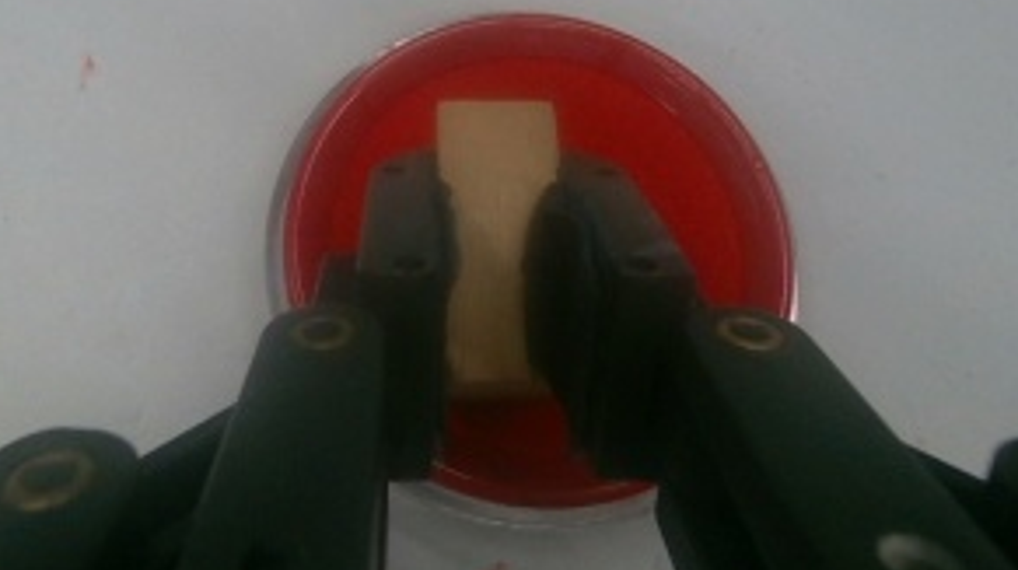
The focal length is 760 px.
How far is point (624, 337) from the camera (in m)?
0.074
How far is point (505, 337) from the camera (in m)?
0.091
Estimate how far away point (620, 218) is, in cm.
8.2
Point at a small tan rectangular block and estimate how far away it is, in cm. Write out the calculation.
Location: (495, 236)
Opposite edges: (496, 103), (496, 396)
Size in pixels = 396 - 103 = 293 px
Actual size ≈ 3.7 cm
Depth = focal length × actual size / size in pixels = 760 × 3.7 / 293 = 9.6 cm
